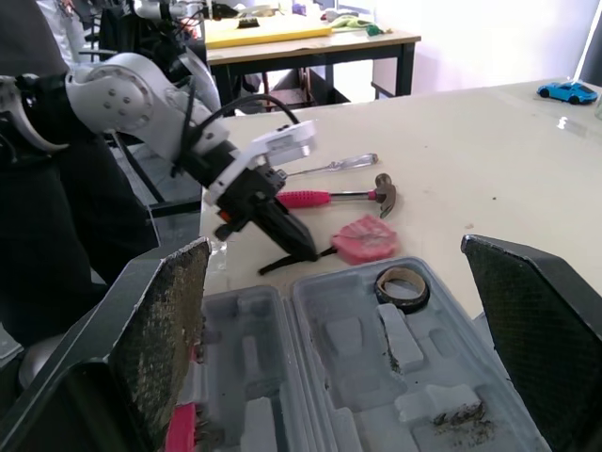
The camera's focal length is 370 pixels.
Query: is point (325, 355) further away than 40 cm from cam
Result: nope
Query: Which of point (360, 332) and point (483, 428) is at the front, depth-wise?
Result: point (483, 428)
Query: Estimate how far point (325, 355) lies from point (483, 428) in the physical scene. (Unit: cm)
Result: 10.4 cm
